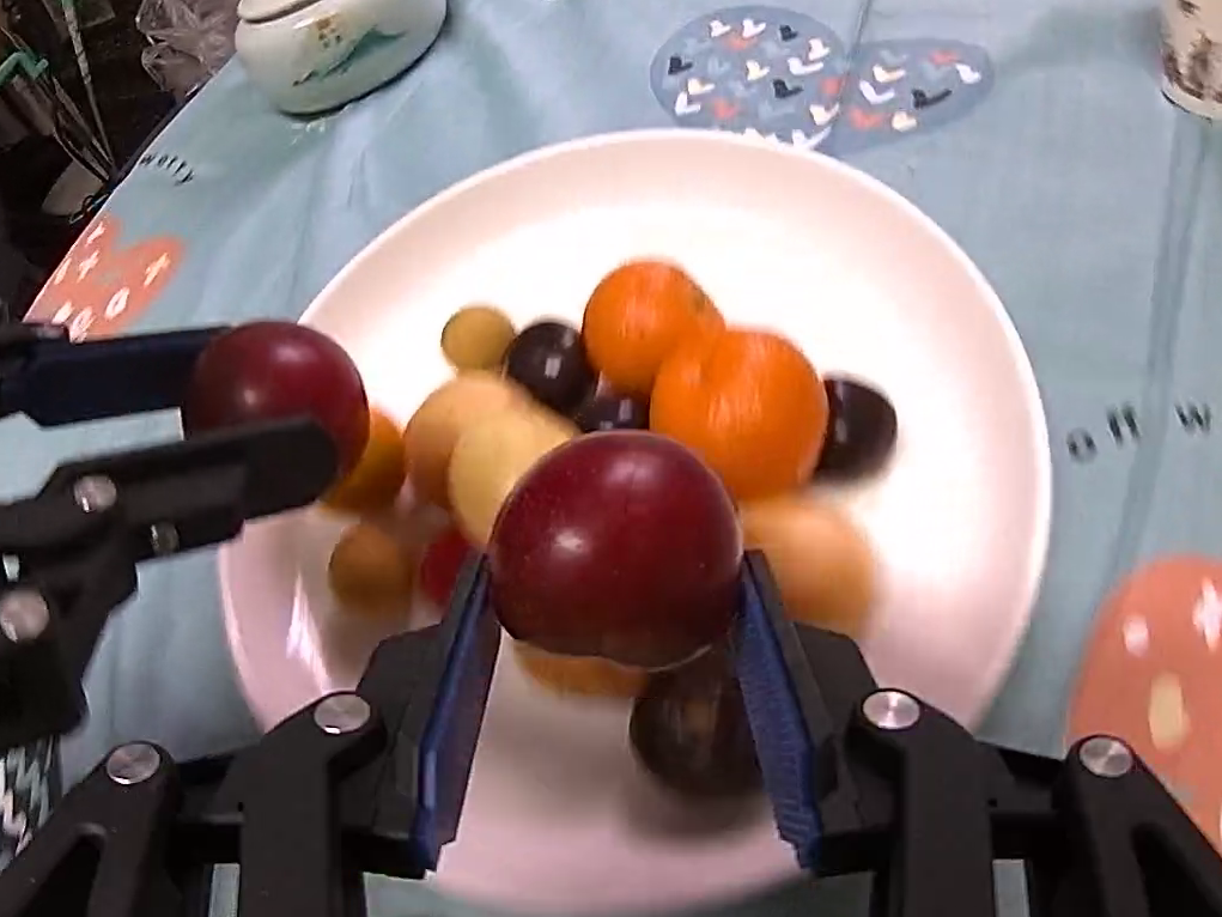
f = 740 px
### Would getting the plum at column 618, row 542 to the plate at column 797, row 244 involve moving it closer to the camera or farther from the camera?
farther

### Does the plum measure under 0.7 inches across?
no

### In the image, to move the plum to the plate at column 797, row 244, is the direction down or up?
up

